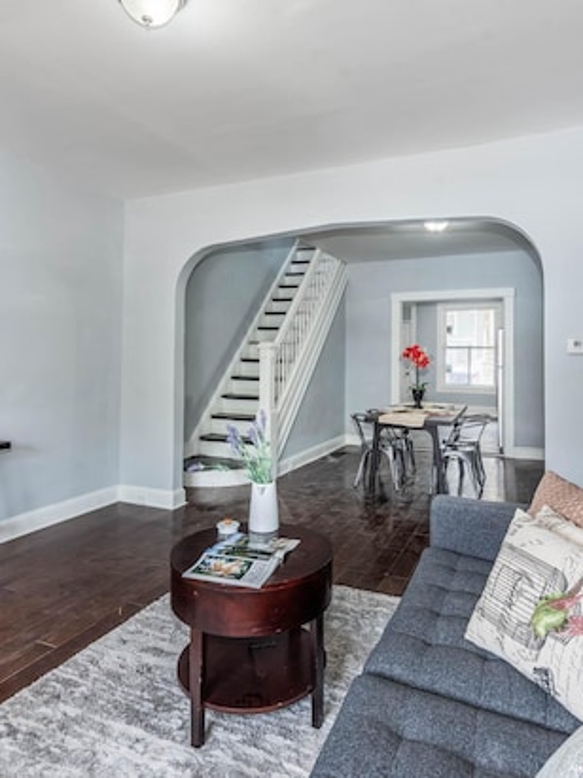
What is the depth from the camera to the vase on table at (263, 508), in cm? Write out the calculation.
Opposite edges: (262, 483), (262, 536)
Real size parallel to the image plane ≈ 21.7 cm
Size in the image = 536 - 483 = 53 px
Focal length ≈ 580 px
Distance = focal length * real size / size in the image = 580 * 21.7 / 53 = 237.5 cm
